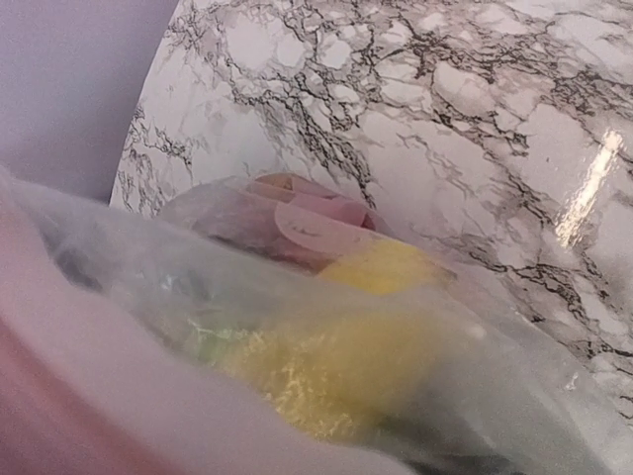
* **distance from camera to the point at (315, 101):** 21.6 centimetres
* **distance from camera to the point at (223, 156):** 27.5 centimetres
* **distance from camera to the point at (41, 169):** 39.3 centimetres
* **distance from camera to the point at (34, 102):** 33.8 centimetres
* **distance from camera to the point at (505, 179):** 14.6 centimetres
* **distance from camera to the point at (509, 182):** 14.5 centimetres
